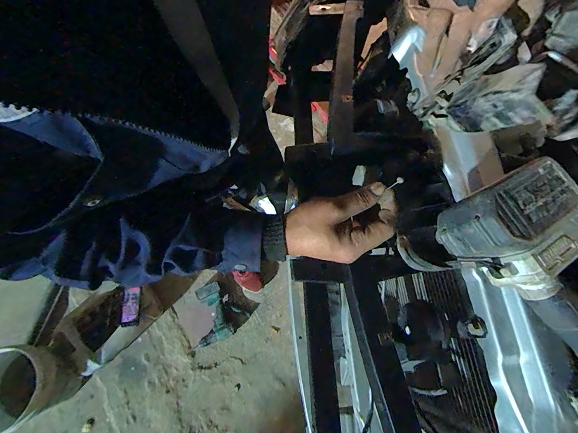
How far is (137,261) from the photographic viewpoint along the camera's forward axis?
31.5 centimetres

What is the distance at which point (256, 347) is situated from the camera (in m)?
1.202

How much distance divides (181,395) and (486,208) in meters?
1.276

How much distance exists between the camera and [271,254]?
0.334m

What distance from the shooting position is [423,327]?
0.407 meters

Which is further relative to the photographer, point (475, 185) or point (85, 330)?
point (85, 330)

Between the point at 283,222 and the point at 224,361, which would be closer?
the point at 283,222

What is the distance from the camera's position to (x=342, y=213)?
0.318 metres

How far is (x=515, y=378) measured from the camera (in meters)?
0.307

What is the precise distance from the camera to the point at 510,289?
1.058 feet

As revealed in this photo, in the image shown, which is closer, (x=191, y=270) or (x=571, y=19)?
(x=191, y=270)

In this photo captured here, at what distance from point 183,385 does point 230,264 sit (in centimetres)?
106.9

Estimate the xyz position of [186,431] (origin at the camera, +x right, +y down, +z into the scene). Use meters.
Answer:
(-0.399, 0.837, 1.096)

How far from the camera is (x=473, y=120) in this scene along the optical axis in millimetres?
246

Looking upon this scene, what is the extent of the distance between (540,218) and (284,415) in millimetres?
1170

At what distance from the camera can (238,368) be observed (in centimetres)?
117.3

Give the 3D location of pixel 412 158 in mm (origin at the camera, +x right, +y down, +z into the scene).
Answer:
(185, -87, 424)

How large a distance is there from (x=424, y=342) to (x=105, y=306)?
134.4cm

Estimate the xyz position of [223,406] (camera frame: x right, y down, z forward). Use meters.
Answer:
(-0.261, 0.760, 1.130)

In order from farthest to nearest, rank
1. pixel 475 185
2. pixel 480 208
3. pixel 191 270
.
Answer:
pixel 475 185 > pixel 191 270 > pixel 480 208

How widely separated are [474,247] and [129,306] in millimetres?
1137

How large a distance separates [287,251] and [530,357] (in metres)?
0.286

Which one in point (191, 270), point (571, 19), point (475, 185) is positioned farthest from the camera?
point (571, 19)
